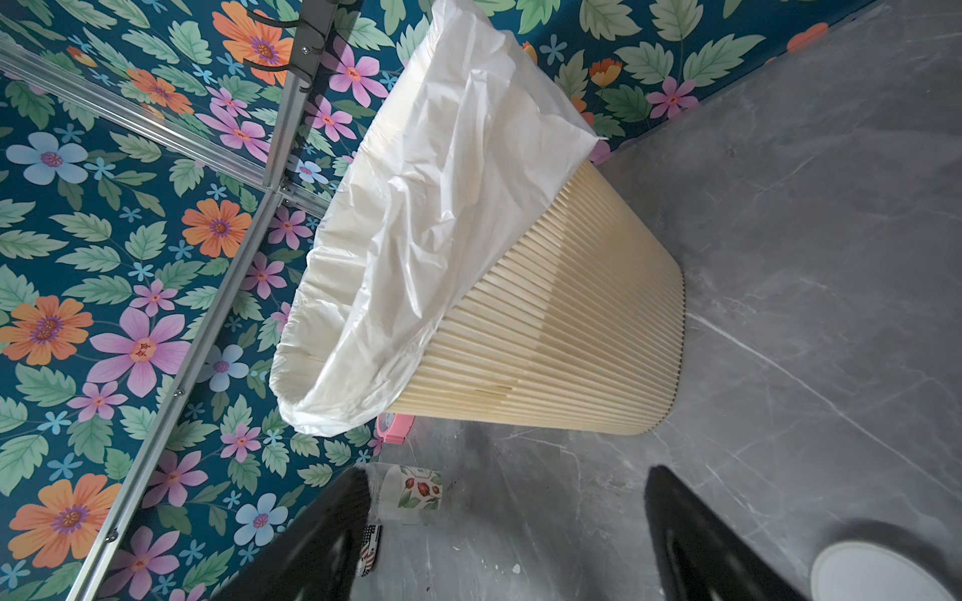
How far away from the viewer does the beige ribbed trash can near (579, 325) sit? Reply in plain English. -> It's 22.3 cm away.
